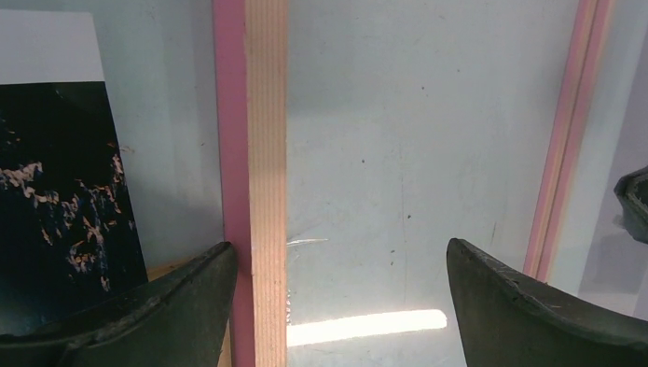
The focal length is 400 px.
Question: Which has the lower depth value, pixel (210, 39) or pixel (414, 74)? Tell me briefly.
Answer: Pixel (210, 39), by the look of it.

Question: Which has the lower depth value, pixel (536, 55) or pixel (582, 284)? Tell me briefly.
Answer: Pixel (536, 55), by the look of it.

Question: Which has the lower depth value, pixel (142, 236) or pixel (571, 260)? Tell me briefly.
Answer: Pixel (142, 236), by the look of it.

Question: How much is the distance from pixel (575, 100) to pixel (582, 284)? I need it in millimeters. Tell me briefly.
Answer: My estimate is 381 mm.

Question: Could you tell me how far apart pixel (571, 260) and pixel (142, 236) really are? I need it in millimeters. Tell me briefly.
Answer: About 529 mm apart.

